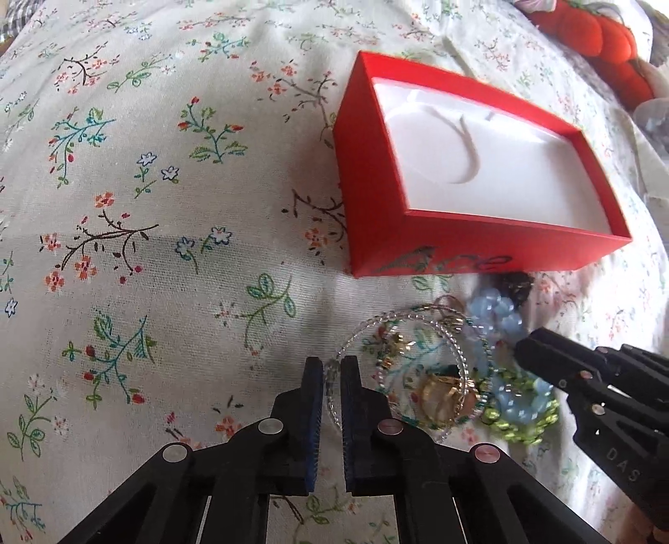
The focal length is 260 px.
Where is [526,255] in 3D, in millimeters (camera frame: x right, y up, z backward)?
(98, 14, -135)

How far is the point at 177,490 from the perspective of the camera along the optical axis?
2.09 inches

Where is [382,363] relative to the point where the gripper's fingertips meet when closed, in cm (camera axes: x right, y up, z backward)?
(2.2, -0.2, -0.3)

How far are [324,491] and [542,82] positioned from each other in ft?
1.672

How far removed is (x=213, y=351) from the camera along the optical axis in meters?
0.112

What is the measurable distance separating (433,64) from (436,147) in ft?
0.481

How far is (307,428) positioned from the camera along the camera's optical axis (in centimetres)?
8.1

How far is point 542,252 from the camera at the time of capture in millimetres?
132

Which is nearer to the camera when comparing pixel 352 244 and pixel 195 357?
pixel 195 357

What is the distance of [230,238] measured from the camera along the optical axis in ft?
0.407

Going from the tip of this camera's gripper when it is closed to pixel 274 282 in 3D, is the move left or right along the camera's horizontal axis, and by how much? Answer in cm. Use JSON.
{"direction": "left", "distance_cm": 2.5}

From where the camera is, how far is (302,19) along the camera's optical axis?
0.200 metres

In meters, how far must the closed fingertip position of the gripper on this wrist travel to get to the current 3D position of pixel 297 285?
0.037

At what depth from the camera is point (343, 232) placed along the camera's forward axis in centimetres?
14.5

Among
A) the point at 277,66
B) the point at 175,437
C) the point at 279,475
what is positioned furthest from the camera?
the point at 277,66

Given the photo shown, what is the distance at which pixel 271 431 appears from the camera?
0.078 meters

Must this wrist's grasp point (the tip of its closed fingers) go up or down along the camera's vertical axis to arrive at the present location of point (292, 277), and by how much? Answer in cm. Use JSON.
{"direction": "up", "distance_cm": 3.7}

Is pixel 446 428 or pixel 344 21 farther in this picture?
pixel 344 21

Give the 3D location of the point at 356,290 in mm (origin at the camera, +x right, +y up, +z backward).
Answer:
(10, -4, -140)

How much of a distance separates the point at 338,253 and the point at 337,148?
0.058 m

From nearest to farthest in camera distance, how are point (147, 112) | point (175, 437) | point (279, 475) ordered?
point (279, 475)
point (175, 437)
point (147, 112)

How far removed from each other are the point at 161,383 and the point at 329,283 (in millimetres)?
83

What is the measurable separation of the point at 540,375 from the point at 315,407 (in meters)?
0.127

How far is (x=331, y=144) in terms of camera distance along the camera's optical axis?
0.156 m

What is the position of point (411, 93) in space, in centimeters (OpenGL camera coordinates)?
(3.9, 9.7, -13.3)

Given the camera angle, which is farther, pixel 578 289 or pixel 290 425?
pixel 578 289

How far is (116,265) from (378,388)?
12.6 centimetres
